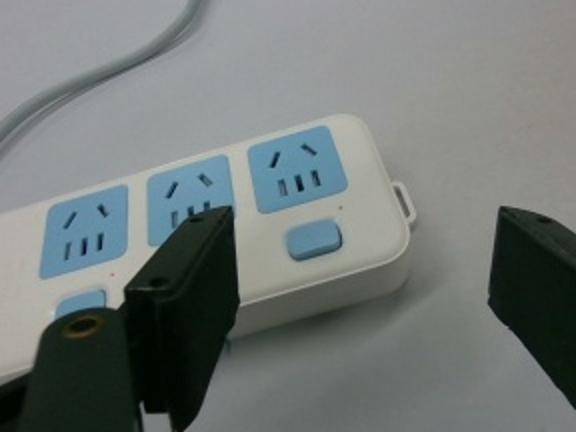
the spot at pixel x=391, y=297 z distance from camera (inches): 6.5
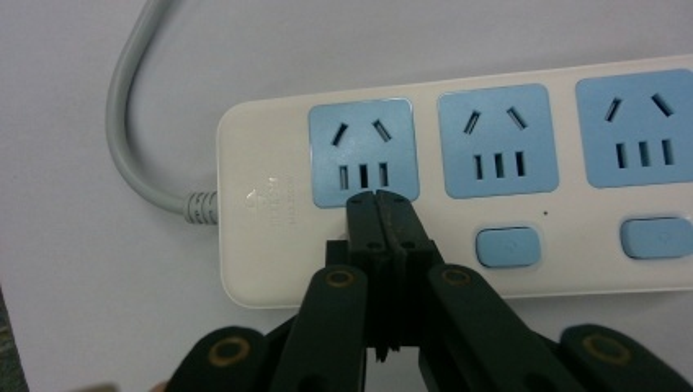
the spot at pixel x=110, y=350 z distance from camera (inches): 5.9
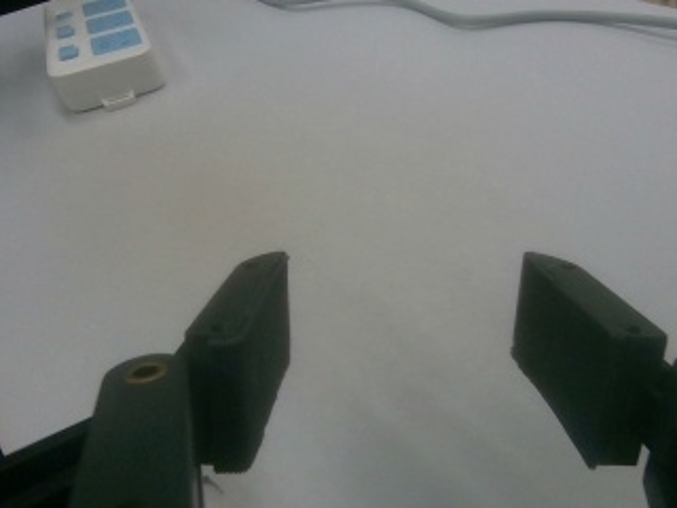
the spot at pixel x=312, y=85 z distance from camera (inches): 12.6
